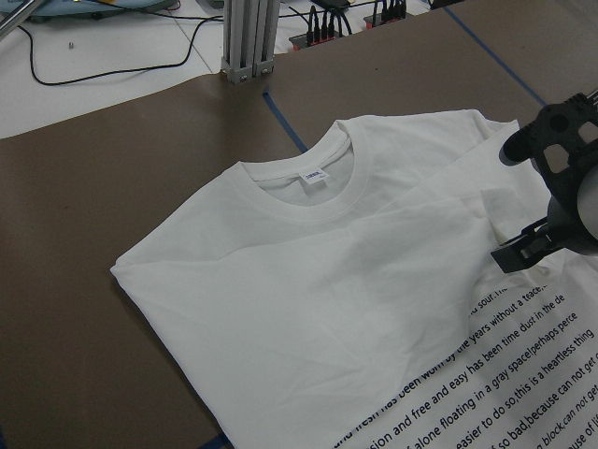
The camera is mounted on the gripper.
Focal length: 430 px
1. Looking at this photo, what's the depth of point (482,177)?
57.3 centimeters.
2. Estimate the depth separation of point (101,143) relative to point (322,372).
9.1 centimeters.
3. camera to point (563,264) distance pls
52.2 centimeters.
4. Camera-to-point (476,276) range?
49.9 centimeters.
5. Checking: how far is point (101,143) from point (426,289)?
40.8 centimeters.
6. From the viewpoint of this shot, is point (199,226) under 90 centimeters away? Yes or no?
Yes.
